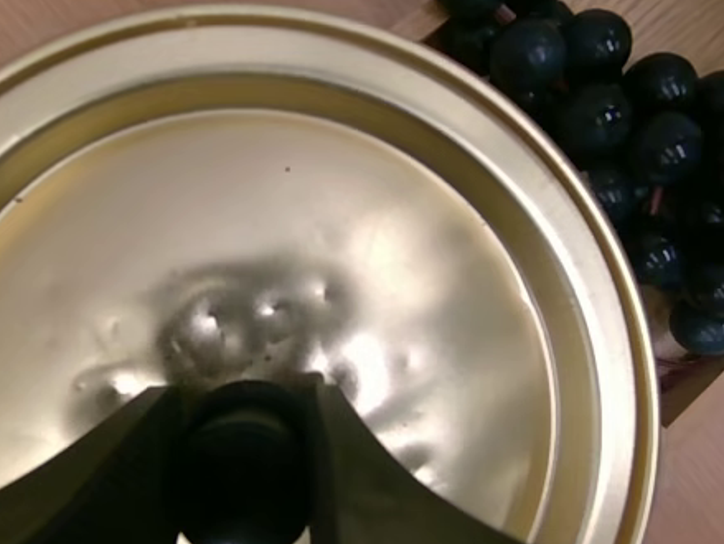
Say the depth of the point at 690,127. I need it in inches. That's 7.2 in.
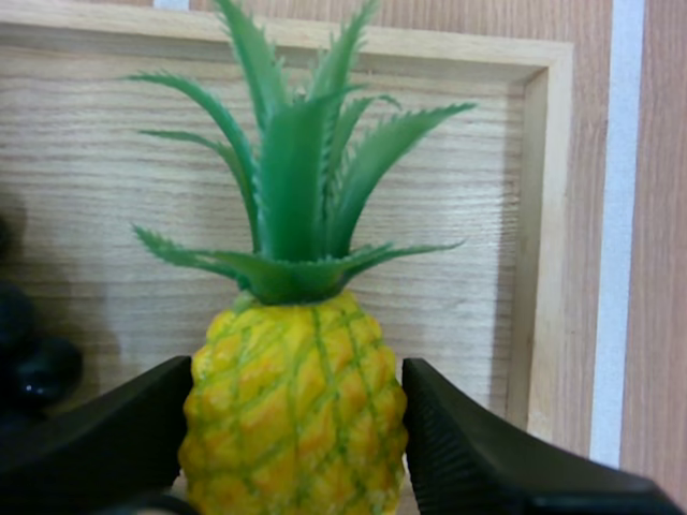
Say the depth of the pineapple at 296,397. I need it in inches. That's 3.4 in.
